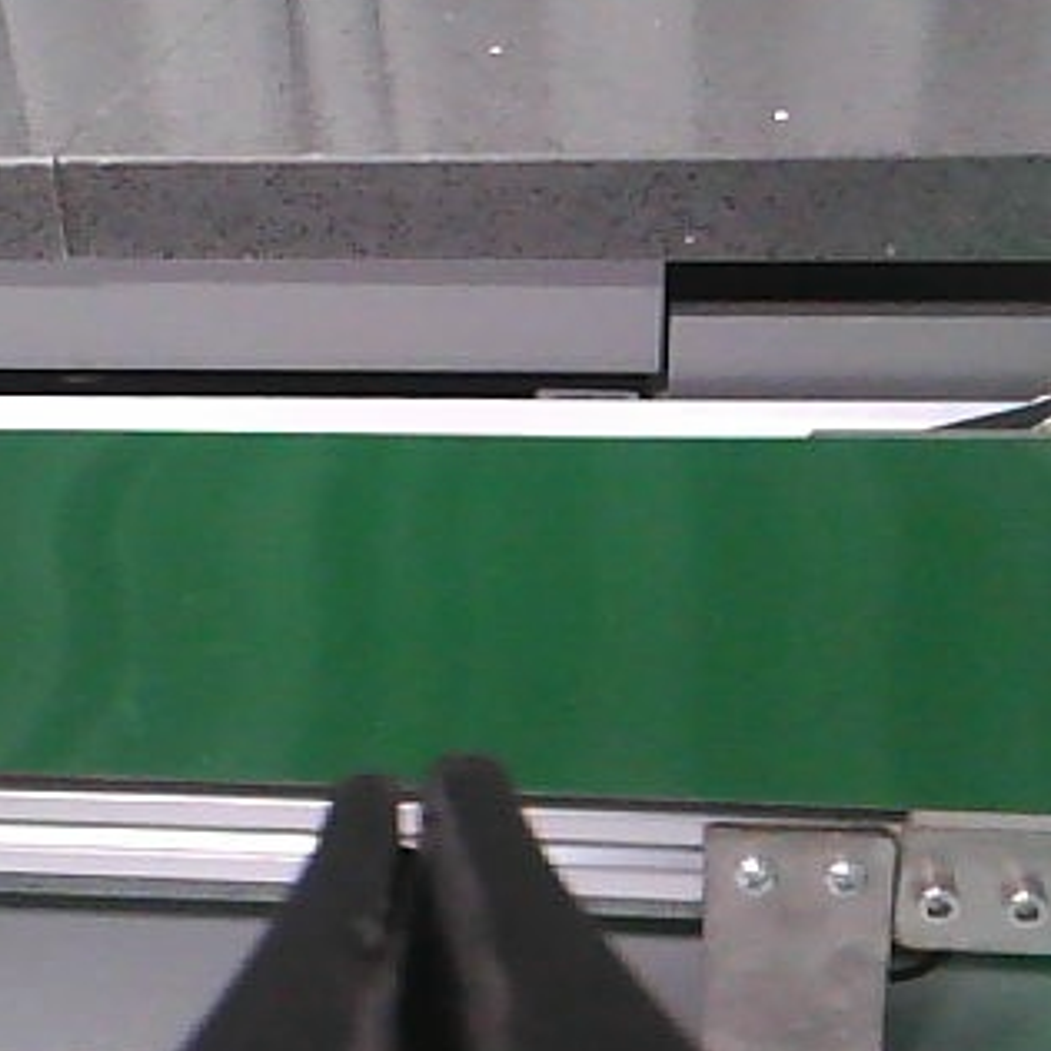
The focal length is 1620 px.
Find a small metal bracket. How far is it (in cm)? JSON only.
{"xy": [796, 896], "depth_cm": 29.3}
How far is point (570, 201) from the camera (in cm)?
57.1
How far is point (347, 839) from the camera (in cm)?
10.1
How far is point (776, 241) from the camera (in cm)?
57.0
